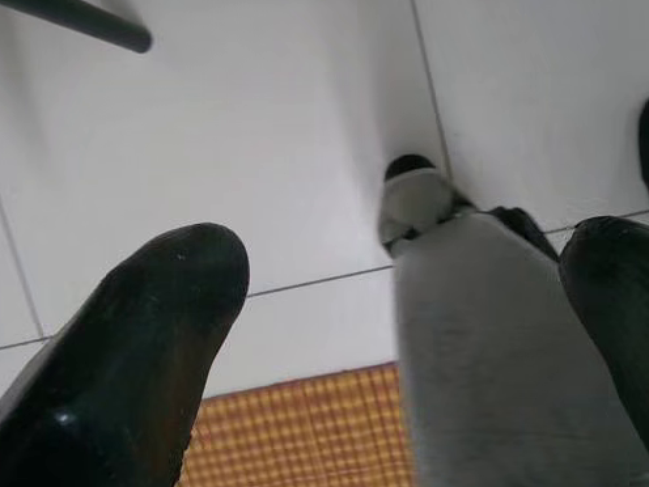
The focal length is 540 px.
Give me the range from the camera to pixel (208, 465).
Options: 1784 mm | 741 mm | 1150 mm

741 mm

Give me the range from the camera to pixel (384, 457).
Options: 698 mm | 436 mm

698 mm

Give me the range from the camera to pixel (620, 164).
Options: 1206 mm | 564 mm

564 mm

Give me the range from the camera to pixel (444, 28).
Options: 286 mm | 563 mm

563 mm

Give me the range from the camera to pixel (247, 445).
Options: 1570 mm | 727 mm

727 mm

Give me the range from the camera to pixel (318, 441).
Options: 710 mm | 160 mm | 1497 mm | 337 mm

710 mm

Estimate how far from the lens pixel (438, 123) is.
Options: 277 mm | 582 mm

582 mm

